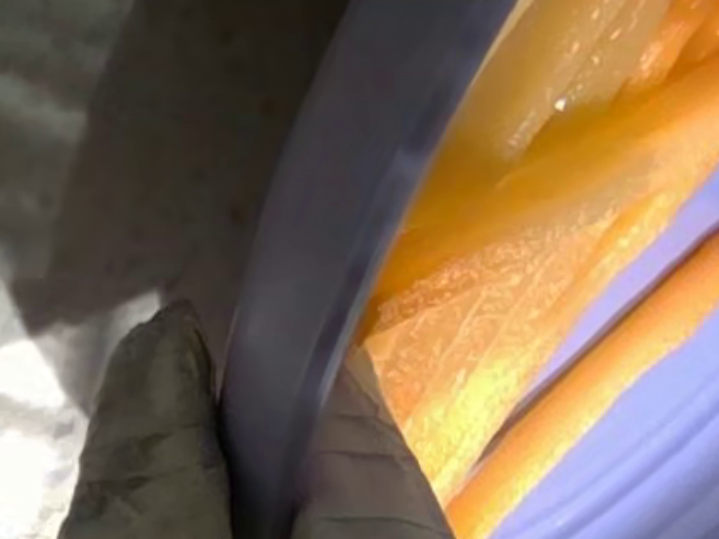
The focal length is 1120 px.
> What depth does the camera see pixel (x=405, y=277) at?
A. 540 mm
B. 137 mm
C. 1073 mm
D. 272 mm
B
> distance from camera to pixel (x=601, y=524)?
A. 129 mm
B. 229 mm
B
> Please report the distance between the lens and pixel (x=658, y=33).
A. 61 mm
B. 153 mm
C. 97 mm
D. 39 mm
B
